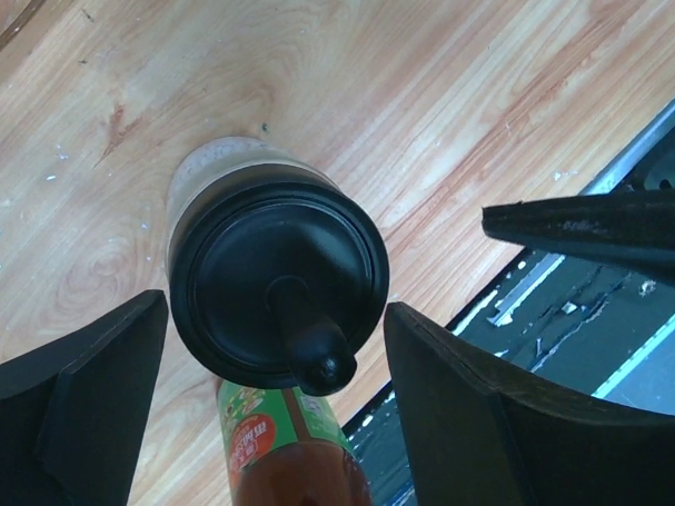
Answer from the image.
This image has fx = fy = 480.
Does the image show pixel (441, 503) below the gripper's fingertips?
Yes.
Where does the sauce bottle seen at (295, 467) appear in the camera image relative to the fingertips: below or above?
In the camera image, the sauce bottle seen at (295, 467) is below the fingertips.
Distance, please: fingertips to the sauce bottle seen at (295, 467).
Looks like 73 mm.
